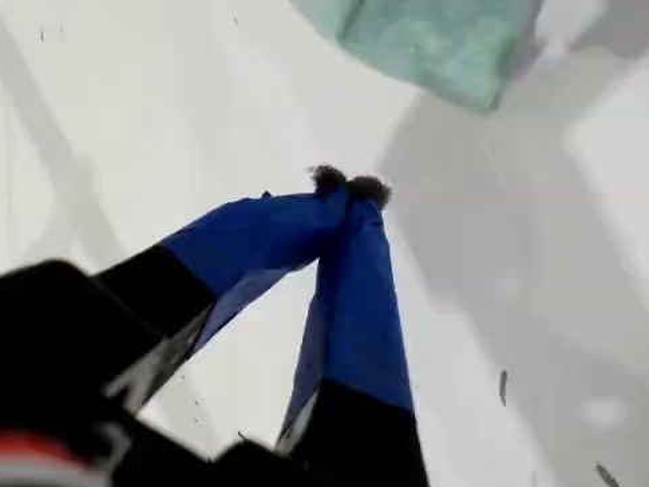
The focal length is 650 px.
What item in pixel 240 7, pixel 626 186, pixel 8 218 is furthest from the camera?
pixel 8 218

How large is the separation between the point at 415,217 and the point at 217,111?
0.108 m

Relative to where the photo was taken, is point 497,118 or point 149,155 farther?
point 149,155

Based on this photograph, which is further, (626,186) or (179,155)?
(179,155)

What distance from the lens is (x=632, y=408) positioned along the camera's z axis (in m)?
0.195

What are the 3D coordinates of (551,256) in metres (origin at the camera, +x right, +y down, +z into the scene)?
(0.070, 0.004, 0.202)

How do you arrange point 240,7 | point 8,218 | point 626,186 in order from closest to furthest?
point 626,186 → point 240,7 → point 8,218

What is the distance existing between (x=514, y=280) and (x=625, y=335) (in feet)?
0.117

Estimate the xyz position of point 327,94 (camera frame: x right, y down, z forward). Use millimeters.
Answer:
(1, -57, 249)

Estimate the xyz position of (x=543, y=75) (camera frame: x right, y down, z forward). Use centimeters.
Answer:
(6.6, -5.0, 19.6)

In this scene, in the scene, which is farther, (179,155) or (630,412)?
(179,155)

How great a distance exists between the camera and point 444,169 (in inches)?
8.67

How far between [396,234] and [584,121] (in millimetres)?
74

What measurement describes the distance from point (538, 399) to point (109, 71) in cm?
24.9

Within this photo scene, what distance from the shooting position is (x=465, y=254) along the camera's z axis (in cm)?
21.9

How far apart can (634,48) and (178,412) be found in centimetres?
26.2

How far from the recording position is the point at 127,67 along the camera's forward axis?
317 millimetres

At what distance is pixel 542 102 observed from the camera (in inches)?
7.76

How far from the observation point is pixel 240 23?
0.888 ft

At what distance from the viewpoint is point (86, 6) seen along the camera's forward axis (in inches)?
12.93

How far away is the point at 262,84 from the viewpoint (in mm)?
267

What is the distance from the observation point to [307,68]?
252 mm
